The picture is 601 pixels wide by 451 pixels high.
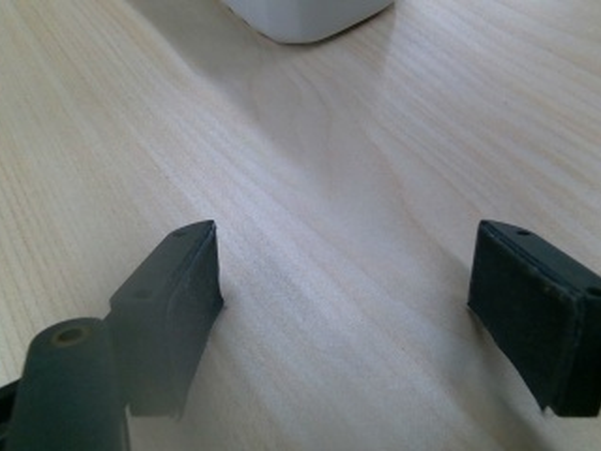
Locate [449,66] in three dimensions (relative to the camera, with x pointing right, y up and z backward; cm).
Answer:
(5.6, 5.9, -15.0)

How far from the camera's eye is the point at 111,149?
13.4 cm

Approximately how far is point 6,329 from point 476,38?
7.22 inches

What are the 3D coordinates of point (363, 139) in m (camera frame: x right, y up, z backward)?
(0.021, 0.028, -0.134)

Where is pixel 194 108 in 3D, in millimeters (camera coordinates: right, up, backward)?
(-37, 41, -143)

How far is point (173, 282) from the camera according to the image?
69 millimetres

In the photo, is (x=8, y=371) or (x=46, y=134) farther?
(x=46, y=134)

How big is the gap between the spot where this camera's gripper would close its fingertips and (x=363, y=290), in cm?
1.3

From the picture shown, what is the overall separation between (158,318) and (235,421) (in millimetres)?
43

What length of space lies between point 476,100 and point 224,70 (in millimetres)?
92

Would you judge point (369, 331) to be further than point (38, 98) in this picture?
No

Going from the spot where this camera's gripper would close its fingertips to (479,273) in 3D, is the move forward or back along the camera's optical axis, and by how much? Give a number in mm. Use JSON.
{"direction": "back", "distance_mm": 23}

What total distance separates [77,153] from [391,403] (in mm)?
121

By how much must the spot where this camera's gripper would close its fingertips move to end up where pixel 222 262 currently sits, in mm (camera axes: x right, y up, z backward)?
(-33, -4, -1)

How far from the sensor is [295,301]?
0.11m

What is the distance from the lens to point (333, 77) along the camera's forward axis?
14.9 centimetres

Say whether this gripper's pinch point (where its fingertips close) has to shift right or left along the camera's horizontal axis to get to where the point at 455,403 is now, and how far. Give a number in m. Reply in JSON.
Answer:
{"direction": "right", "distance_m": 0.025}

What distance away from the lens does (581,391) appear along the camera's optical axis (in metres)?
0.07

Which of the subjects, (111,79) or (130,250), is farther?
(111,79)

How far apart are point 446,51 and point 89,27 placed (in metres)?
0.14

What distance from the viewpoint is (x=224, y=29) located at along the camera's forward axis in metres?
0.17

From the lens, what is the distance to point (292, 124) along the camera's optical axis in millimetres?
137

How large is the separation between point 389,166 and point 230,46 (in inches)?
3.23

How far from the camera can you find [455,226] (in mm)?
117

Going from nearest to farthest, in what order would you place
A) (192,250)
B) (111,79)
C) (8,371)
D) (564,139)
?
1. (192,250)
2. (8,371)
3. (564,139)
4. (111,79)

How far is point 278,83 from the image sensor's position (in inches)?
5.82

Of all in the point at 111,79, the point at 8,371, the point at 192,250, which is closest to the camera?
the point at 192,250
